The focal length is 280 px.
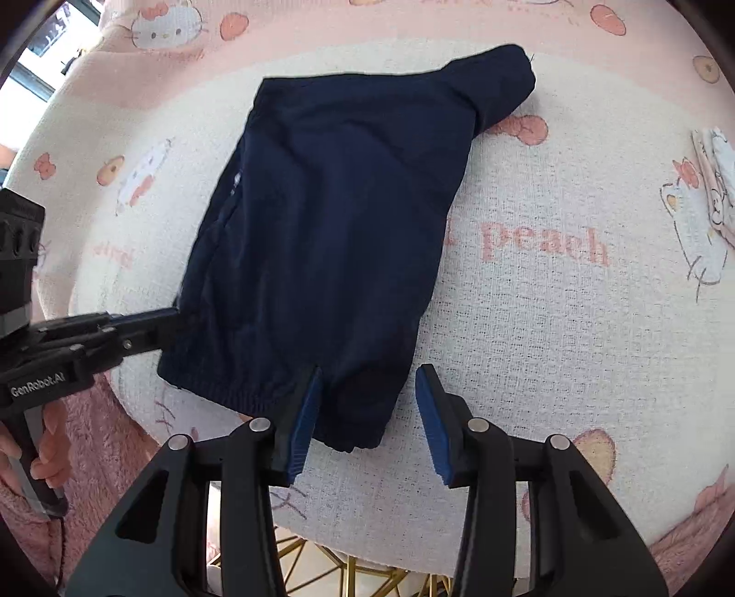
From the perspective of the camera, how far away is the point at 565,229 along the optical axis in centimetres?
14.6

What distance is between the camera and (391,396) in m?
0.150

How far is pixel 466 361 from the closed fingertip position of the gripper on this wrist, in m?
0.058

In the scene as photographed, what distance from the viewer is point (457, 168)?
16.2 centimetres

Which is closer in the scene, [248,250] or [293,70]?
[248,250]

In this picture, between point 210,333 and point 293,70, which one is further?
point 293,70

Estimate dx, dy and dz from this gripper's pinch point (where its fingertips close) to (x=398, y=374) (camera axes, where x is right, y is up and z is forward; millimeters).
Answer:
(16, 0, 22)

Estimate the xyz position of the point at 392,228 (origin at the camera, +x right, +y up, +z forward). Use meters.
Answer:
(0.015, 0.046, 0.161)

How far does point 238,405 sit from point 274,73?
386mm

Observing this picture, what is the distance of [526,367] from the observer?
139 mm

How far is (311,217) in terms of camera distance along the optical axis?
0.170 metres

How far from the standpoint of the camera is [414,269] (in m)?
0.154

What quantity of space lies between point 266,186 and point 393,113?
0.107 m

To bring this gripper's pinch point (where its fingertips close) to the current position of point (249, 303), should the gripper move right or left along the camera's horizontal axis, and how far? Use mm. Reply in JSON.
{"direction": "left", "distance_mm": 76}

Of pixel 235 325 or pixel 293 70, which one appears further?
pixel 293 70

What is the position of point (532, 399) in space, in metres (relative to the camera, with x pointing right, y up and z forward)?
(0.094, -0.052, 0.134)

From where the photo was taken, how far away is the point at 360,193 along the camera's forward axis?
165 millimetres

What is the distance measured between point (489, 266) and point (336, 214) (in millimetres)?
97

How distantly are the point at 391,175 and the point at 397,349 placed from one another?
0.106 metres

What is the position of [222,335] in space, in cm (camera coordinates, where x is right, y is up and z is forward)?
(-9.4, -1.8, 16.7)

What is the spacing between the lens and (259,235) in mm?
173

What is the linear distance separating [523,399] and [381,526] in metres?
0.115

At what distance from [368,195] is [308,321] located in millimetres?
84

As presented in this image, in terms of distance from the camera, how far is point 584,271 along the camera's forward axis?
0.138 m

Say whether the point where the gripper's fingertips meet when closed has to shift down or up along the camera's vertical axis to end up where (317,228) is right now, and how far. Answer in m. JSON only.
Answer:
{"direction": "up", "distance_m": 0.085}
